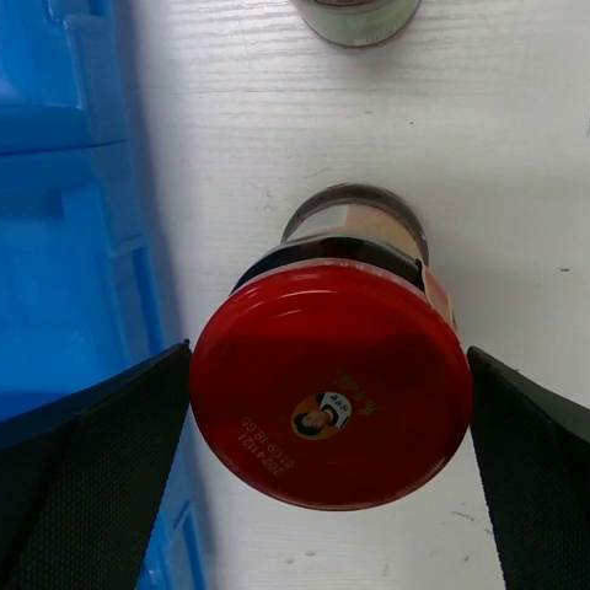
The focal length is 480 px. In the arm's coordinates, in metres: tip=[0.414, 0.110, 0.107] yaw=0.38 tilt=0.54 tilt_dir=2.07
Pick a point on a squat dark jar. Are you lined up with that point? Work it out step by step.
Squat dark jar: pixel (330, 406)
Going straight down, the gripper lands at: (326, 355)
Error right in the picture ≈ 0.005 m
Error up in the picture ≈ 0.008 m (measured parallel to the ground, though from here the point appears below the landing spot)
Picture right, in the arm's axes = (cos(yaw), sin(yaw)) = (cos(0.38), sin(0.38)) = (0.929, 0.371)
Picture up, in the arm's axes = (-sin(yaw), cos(yaw)) = (-0.371, 0.929)
Move = error right × picture right + error up × picture up = 0.005 × (0.929, 0.371) + 0.008 × (-0.371, 0.929) = (0.002, 0.009) m
Goal = tip + move = (0.414, 0.110) + (0.002, 0.009) = (0.416, 0.119) m
Length of the move = √(0.002² + 0.009²) = 0.009 m
Lined up (within 0.02 m)? 0.009 < 0.02, so yes
